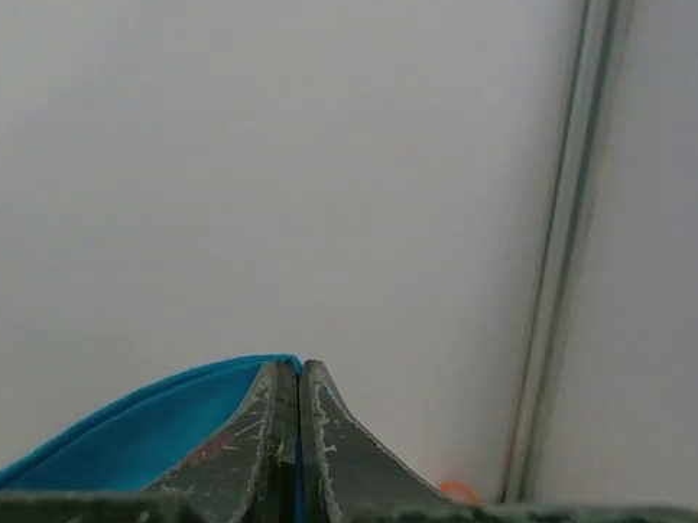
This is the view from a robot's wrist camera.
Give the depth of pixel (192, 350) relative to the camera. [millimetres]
Around 585 millimetres.
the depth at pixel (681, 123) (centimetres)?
Around 47 centimetres.
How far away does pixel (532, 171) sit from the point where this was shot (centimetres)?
Around 59 centimetres.
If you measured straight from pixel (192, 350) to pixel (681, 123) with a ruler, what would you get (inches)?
Around 18 inches.
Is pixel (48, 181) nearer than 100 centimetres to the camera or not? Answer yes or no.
Yes.
